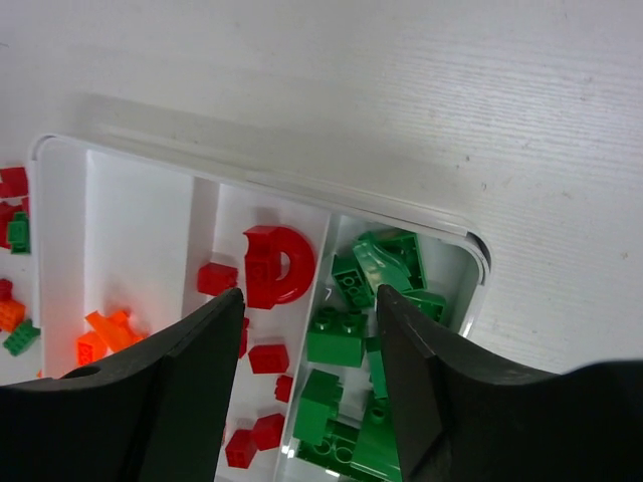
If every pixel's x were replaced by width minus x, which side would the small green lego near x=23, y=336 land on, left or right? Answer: Right
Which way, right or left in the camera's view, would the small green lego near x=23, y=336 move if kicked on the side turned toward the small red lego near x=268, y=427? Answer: Left
